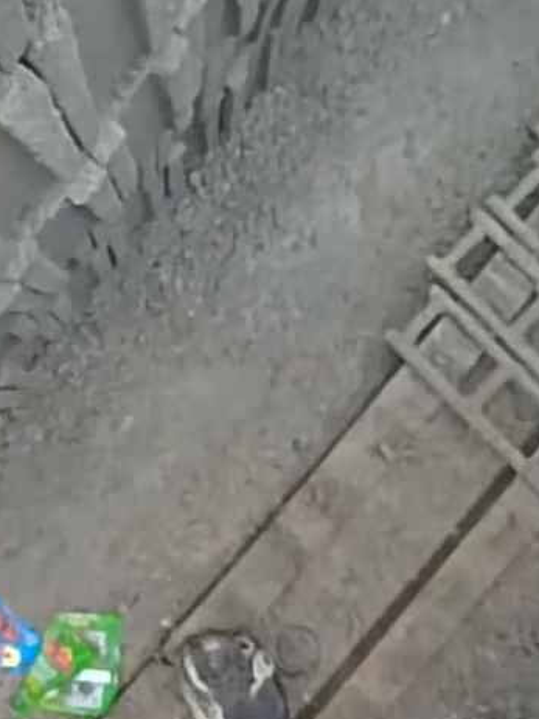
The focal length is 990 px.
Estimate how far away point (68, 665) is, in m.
1.24
